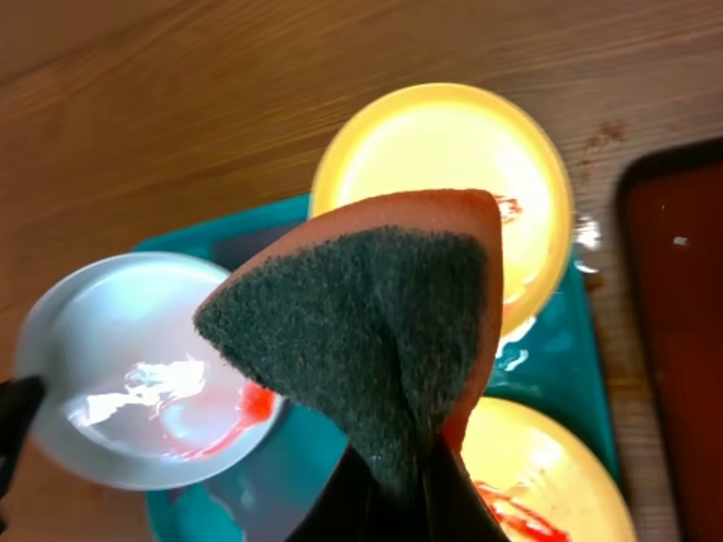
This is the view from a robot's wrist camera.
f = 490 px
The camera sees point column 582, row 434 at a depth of 31.6cm.
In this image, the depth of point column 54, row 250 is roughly 55.6cm.
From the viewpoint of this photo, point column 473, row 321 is 8.1cm away.
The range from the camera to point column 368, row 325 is 8.0cm.
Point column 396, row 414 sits 7.8cm from the camera.
